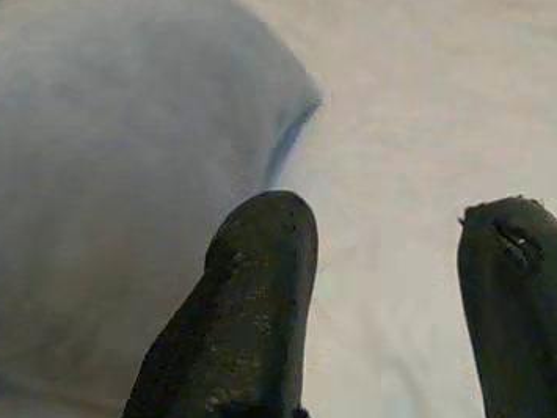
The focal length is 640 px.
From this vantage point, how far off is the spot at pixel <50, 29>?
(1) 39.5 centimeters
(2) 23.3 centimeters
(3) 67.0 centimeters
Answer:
1
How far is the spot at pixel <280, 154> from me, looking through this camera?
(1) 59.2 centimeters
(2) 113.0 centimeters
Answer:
1
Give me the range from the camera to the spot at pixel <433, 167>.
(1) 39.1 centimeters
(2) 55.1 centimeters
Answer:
2
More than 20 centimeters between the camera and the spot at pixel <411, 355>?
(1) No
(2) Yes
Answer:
2
